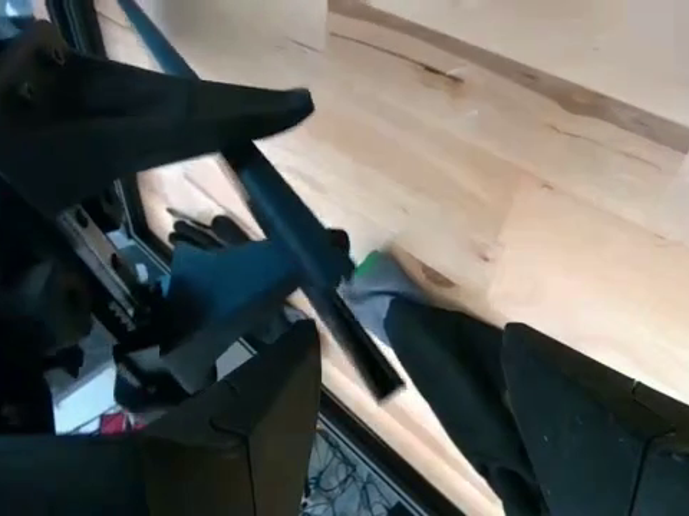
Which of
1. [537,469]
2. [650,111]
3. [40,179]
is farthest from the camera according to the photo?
[650,111]

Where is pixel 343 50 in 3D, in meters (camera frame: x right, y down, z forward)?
(0.000, -0.119, 0.269)

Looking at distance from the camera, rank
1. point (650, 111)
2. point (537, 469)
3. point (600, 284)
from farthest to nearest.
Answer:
point (600, 284) → point (650, 111) → point (537, 469)

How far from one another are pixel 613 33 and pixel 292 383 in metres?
0.18

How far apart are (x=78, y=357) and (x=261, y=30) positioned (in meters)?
0.24

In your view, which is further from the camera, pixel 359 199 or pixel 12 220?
pixel 359 199

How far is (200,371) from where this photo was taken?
0.568 ft

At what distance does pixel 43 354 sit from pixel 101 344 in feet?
0.10

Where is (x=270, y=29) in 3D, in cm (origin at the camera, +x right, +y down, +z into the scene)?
(-4.7, -14.8, 30.6)

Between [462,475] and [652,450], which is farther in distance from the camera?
[462,475]

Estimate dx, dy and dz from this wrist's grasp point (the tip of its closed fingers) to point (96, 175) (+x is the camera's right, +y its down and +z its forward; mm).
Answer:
(-85, -42, 22)

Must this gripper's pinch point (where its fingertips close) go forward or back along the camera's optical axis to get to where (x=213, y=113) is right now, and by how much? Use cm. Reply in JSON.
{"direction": "forward", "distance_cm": 2.2}

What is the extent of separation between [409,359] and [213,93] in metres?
0.24

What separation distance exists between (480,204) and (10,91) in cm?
19.8

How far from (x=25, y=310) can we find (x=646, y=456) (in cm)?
14.6

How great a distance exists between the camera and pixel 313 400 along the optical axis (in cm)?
9.1

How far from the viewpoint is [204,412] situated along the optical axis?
0.212 ft

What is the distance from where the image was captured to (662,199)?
0.585 ft

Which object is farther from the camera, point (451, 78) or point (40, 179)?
point (451, 78)

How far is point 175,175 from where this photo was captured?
1.695 feet

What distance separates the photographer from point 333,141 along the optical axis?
0.31m

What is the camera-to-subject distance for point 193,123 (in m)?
0.13

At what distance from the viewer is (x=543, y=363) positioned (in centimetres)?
8.3

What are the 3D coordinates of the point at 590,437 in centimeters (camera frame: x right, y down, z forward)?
(3.9, 2.8, 6.9)

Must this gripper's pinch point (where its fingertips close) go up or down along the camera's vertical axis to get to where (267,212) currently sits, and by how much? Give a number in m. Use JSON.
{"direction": "up", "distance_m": 0.032}

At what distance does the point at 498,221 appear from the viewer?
24.0 cm

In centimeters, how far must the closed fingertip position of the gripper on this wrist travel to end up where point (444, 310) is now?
18.9
